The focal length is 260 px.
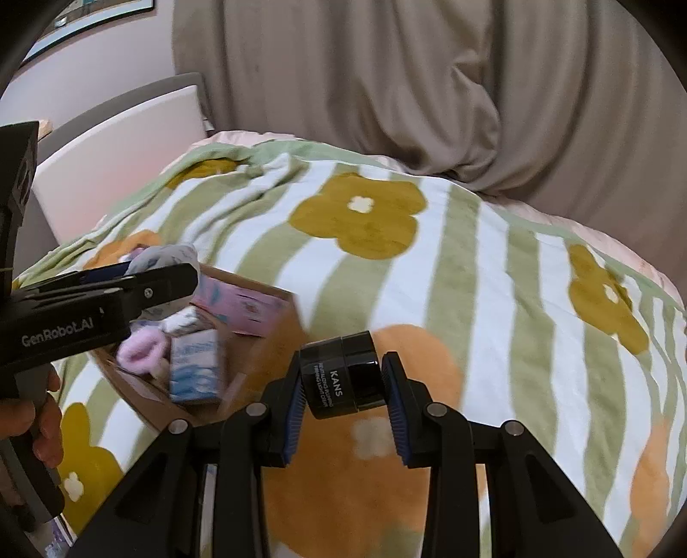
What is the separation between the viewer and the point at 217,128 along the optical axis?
0.86 m

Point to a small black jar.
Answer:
[344, 374]

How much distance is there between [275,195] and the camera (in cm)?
54.2

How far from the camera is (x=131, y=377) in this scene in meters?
0.22

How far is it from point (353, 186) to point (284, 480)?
21.08 inches

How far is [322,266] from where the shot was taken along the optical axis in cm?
37.8

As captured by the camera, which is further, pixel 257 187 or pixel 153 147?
pixel 153 147

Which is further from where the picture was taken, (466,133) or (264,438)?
(466,133)

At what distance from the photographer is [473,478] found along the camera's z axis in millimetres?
46

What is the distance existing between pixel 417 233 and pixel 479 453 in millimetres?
417

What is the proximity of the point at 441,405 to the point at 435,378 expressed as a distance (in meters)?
0.23

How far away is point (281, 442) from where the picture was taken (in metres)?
0.07

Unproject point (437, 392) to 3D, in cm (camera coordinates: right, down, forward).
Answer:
(10.7, 11.3, 27.1)

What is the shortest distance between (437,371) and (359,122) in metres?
0.76

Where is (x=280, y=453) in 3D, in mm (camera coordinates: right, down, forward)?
(-17, 44, 62)

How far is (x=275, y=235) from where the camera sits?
421mm

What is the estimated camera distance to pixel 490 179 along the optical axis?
54.3cm

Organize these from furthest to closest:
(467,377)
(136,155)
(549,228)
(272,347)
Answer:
(136,155) → (549,228) → (467,377) → (272,347)
